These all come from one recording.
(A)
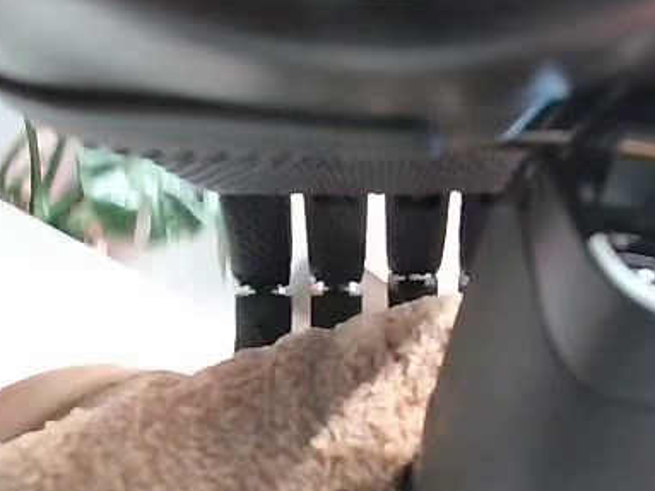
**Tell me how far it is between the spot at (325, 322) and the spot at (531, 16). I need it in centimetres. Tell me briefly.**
They're about 9.4 cm apart.

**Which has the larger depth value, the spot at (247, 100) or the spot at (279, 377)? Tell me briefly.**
The spot at (279, 377) is the more distant one.

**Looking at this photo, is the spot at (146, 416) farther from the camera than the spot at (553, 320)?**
yep

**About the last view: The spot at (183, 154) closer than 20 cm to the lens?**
yep

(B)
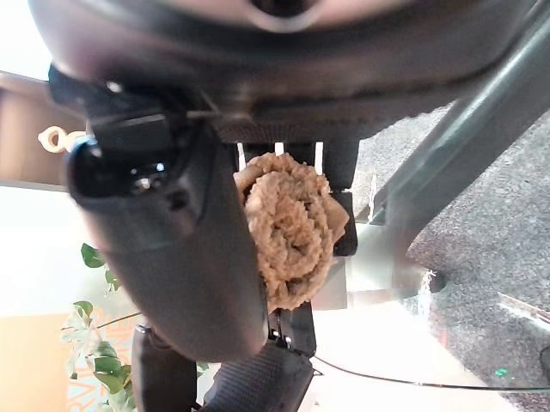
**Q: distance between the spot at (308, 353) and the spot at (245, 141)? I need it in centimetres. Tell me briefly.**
They're about 17.2 cm apart.

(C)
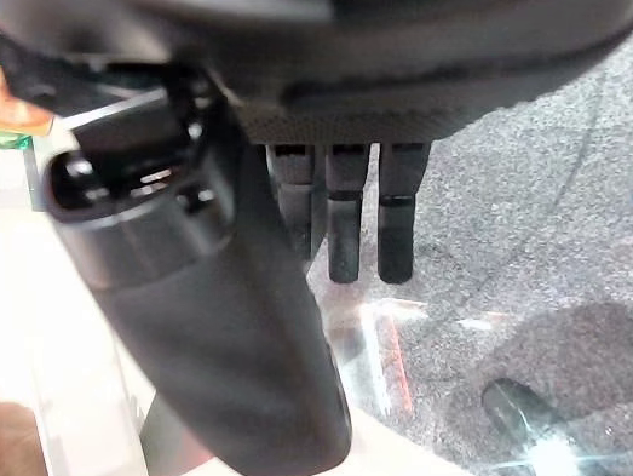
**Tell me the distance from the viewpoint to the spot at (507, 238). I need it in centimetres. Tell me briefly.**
I'd estimate 51.3 cm.

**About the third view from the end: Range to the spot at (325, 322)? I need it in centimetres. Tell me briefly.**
About 13.5 cm from the camera.

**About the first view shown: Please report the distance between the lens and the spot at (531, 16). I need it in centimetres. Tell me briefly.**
Its depth is about 5.3 cm.

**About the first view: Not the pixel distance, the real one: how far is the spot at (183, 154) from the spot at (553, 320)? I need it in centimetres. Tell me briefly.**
The distance is about 5.4 cm.

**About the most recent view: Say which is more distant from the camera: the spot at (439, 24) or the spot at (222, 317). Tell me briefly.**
It would be the spot at (222, 317).

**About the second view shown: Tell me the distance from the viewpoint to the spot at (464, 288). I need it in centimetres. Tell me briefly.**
Roughly 55.3 cm from the viewpoint.

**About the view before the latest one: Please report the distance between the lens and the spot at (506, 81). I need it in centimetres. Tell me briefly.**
About 23.2 cm.

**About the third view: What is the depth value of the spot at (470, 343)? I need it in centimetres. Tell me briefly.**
Roughly 53.9 cm.

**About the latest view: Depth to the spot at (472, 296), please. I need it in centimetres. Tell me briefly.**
The camera is 53.7 cm from the spot at (472, 296).

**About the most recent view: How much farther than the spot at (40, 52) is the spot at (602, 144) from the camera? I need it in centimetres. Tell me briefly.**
That's about 40.3 cm.

